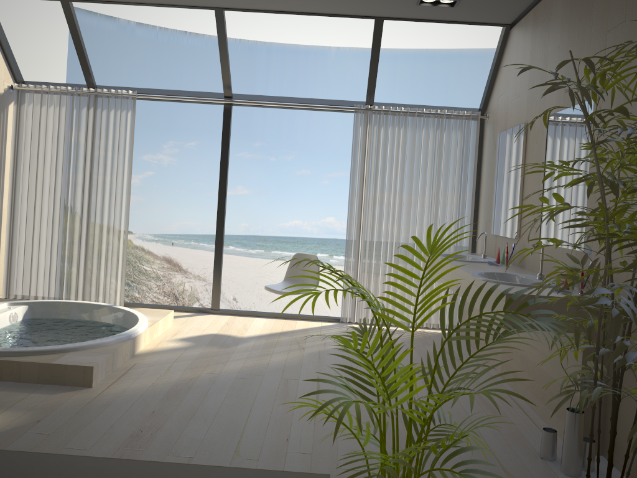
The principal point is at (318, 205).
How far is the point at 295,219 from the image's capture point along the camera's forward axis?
51.4 ft

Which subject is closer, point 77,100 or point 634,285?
point 634,285

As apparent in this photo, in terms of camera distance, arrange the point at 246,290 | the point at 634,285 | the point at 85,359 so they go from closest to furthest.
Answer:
the point at 634,285 < the point at 85,359 < the point at 246,290

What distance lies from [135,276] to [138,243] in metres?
0.88

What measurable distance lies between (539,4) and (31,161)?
15.3ft

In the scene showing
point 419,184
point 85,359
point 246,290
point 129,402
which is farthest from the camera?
point 246,290

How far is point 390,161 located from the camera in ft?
17.1

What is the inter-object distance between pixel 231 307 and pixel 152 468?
1340 centimetres

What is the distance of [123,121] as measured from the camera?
17.3ft

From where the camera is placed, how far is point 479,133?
5.30 m

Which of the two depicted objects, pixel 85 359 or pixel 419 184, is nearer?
pixel 85 359

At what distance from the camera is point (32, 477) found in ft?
7.85

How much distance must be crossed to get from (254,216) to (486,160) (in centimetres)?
1101

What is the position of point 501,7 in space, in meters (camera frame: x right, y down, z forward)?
(1.41, -1.54, 4.26)

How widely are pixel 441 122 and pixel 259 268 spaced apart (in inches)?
436

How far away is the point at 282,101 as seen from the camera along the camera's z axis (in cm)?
534

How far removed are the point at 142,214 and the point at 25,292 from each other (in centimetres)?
962

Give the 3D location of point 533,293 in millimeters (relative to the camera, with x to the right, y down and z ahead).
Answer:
(1086, 442, 2783)

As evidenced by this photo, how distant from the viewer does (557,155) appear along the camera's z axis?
11.6 ft

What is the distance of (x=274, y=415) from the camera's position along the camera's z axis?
9.75ft

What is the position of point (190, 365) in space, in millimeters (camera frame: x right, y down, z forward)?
(-869, 1081, 3743)

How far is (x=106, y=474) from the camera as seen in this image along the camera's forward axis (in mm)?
2386

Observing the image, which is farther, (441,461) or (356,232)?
(356,232)
